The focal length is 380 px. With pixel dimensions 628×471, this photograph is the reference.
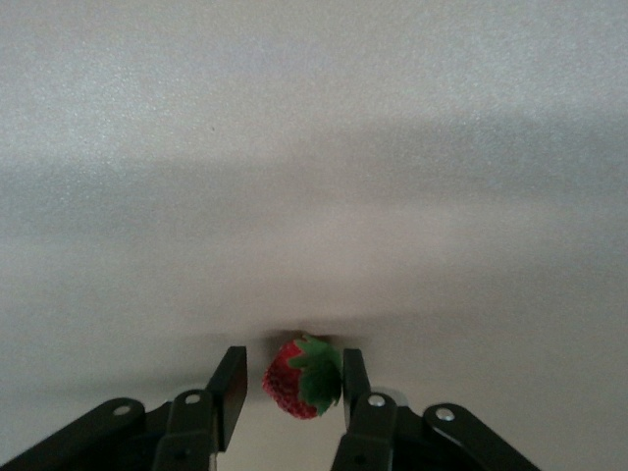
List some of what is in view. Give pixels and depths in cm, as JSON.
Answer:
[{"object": "strawberry", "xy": [299, 381], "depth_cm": 14.8}]

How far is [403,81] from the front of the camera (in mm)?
139

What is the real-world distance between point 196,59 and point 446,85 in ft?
0.304

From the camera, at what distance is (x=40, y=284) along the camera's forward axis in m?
0.164

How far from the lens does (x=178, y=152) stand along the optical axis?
148 mm

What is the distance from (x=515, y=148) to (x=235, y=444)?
0.181 metres

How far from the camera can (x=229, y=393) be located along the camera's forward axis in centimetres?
13.3

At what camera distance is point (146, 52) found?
13.9cm

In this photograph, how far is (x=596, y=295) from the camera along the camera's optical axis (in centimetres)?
15.9

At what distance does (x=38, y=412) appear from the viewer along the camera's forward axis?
180 mm

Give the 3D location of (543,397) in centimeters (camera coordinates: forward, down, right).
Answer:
(17.2, 7.2, 10.3)

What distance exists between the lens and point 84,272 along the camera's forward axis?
0.162m

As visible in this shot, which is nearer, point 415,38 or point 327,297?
point 415,38

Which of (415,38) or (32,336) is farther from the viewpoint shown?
(32,336)

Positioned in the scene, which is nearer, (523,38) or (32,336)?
(523,38)

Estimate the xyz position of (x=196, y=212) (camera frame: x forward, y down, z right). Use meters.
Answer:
(0.154, -0.011, -0.049)

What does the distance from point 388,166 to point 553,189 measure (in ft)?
0.217

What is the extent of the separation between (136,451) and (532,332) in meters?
0.157
